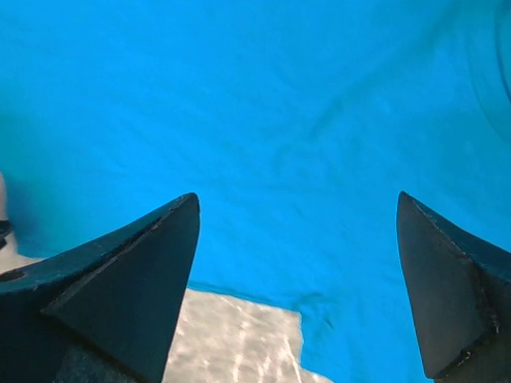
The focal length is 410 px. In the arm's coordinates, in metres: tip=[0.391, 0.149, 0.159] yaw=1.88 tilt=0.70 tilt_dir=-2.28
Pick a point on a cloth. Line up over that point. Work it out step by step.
Cloth: pixel (296, 66)
Spot straight below the gripper: (391, 123)
Gap right in the picture ≈ -0.070 m
Gap up in the picture ≈ 0.036 m
Picture right, in the arm's axes = (cos(yaw), sin(yaw)) = (cos(1.88), sin(1.88)) = (-0.304, 0.953)
Picture up, in the arm's axes = (-sin(yaw), cos(yaw)) = (-0.953, -0.304)
Move = gap right * picture right + gap up * picture up = -0.070 * (-0.304, 0.953) + 0.036 * (-0.953, -0.304) = (-0.013, -0.078) m
New position = tip + move = (0.391, 0.149) + (-0.013, -0.078) = (0.378, 0.071) m
Distance to move = sqrt((-0.013)^2 + (-0.078)^2) = 0.079 m
Lined up before moving (within 0.02 m)? 0.079 >= 0.02, so no
